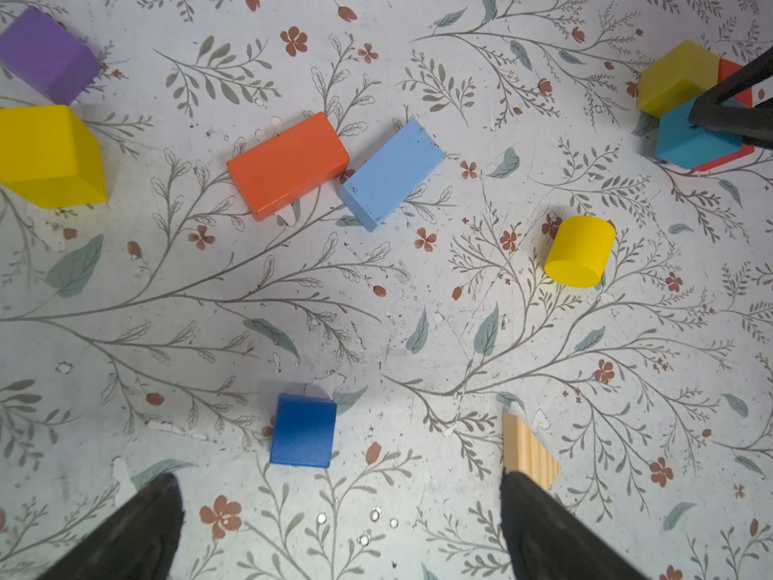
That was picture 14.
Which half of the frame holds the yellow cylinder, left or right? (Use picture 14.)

Right.

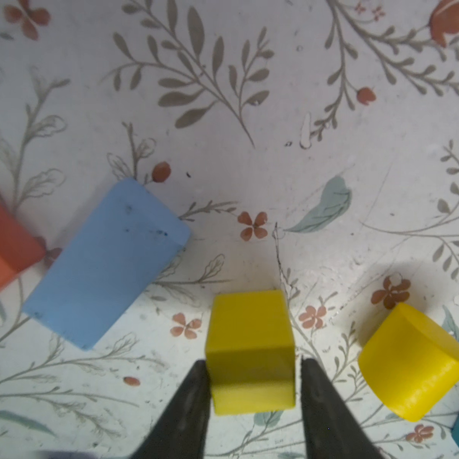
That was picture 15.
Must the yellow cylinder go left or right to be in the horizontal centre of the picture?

Left.

